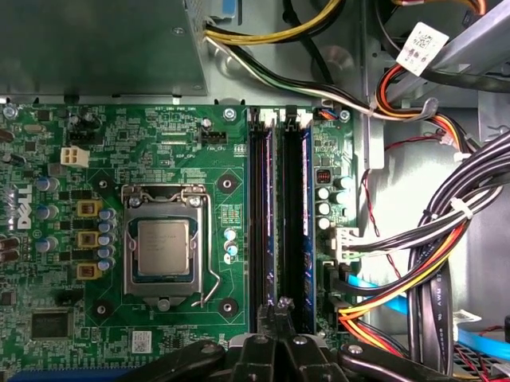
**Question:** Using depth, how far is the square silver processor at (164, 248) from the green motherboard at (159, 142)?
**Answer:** 65mm

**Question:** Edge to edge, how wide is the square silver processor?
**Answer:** 30mm

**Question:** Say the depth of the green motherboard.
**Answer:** 194mm

